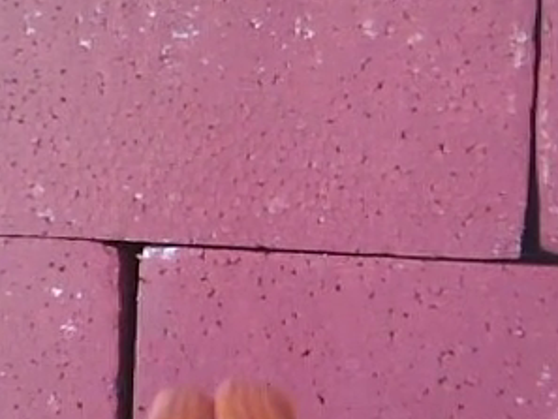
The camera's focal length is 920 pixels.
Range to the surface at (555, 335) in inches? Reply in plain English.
The camera is 10.4 inches from the surface at (555, 335).
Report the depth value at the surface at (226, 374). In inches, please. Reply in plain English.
It's 10.8 inches away.
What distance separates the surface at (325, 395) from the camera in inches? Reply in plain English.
It's about 10.7 inches away.
